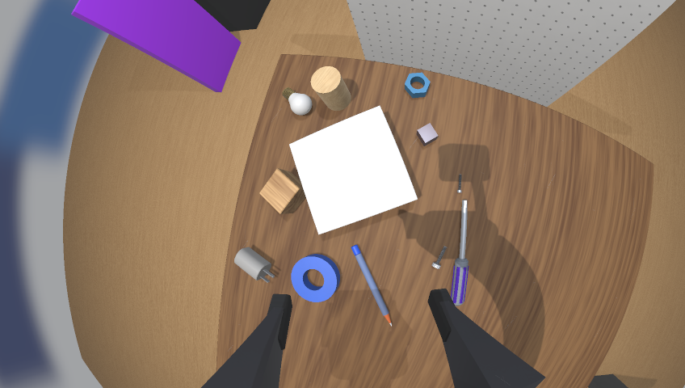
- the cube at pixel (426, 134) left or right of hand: right
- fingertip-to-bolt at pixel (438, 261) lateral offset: right by 12.2 centimeters
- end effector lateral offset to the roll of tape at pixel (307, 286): left by 5.5 centimeters
